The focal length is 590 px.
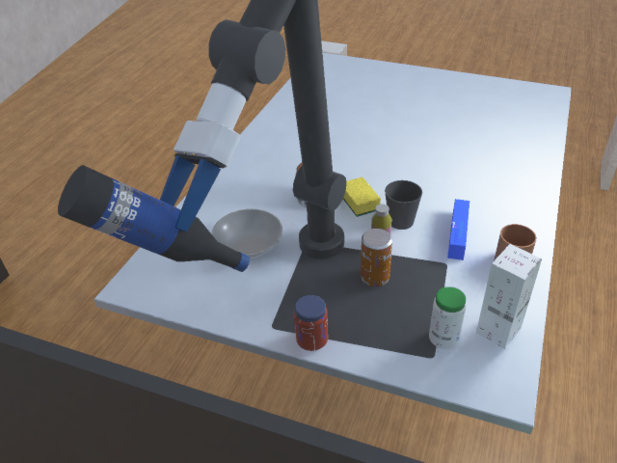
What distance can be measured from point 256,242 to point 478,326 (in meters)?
0.557

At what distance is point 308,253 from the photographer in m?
1.379

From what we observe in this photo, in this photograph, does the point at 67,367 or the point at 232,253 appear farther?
the point at 232,253

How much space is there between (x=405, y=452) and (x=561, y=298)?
2.933 ft

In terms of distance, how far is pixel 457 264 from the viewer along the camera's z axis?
4.429 feet

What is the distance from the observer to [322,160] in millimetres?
1215

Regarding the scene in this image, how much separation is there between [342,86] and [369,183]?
0.571 m

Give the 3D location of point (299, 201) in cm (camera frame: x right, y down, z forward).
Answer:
(-2.3, -7.9, 152.9)

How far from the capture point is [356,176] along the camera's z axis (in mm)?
1629

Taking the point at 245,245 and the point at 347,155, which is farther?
the point at 347,155

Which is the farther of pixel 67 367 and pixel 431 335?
pixel 431 335

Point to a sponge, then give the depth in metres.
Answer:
[361,197], 1.492 metres

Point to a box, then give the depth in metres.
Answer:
(459,230), 1.373 metres

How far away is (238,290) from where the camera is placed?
51.86 inches

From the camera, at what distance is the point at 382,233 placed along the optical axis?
125.6 centimetres

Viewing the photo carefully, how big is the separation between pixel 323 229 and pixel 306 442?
76.3 cm

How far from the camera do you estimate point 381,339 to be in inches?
47.09

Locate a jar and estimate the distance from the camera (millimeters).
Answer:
(447, 317), 1103 millimeters

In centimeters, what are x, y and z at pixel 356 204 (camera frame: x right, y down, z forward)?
(12.0, -6.9, 147.3)

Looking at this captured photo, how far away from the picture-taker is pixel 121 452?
0.832m
